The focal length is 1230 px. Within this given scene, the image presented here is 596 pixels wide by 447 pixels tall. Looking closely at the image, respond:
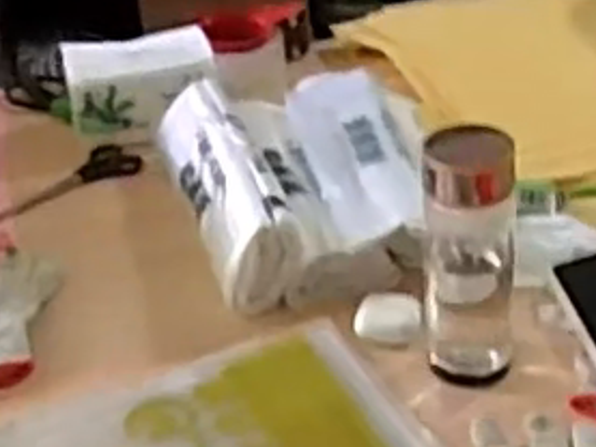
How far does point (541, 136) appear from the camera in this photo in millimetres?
1200

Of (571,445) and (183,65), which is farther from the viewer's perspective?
(183,65)

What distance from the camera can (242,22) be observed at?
1.333 m

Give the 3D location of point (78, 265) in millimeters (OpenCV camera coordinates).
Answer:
(-182, 36, 1060)

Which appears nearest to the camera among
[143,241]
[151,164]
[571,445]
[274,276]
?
[571,445]

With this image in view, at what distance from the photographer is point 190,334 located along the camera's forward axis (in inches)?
38.15

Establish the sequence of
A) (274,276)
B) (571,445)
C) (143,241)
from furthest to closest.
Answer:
(143,241)
(274,276)
(571,445)

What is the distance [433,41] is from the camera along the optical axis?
1330mm

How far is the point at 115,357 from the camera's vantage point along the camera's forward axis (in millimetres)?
948

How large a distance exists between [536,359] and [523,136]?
0.354 meters

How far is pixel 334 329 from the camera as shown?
94.6 cm

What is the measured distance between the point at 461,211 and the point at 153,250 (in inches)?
13.17

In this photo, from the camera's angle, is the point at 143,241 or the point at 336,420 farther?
the point at 143,241

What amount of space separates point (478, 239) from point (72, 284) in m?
0.361

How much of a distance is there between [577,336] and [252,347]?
0.247m

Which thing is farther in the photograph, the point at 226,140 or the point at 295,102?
the point at 295,102

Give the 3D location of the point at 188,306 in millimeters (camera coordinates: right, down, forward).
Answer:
(-87, 66, 999)

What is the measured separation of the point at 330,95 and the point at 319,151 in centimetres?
12.3

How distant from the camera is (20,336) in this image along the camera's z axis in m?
0.967

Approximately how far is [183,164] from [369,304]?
251 mm

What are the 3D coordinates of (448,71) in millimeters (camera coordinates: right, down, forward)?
(157, -159, 1288)

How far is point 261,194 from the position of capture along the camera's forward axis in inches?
39.50

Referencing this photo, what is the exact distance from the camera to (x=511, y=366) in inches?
35.72
